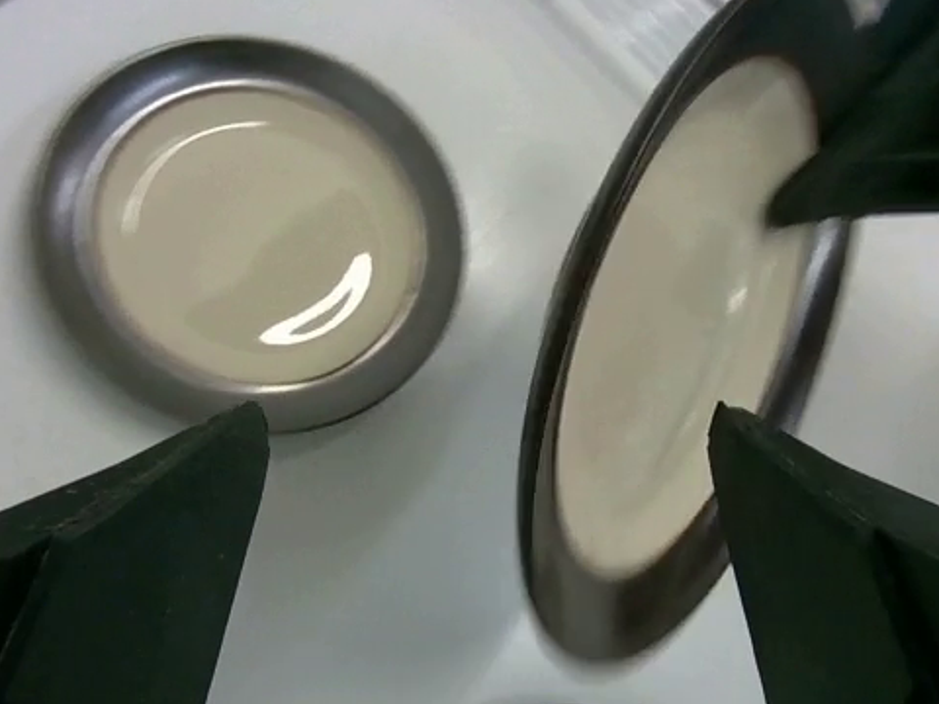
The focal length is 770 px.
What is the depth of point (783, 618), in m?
0.08
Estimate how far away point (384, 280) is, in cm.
44.4
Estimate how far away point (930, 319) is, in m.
0.65
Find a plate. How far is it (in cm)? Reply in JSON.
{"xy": [249, 216], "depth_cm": 42.3}
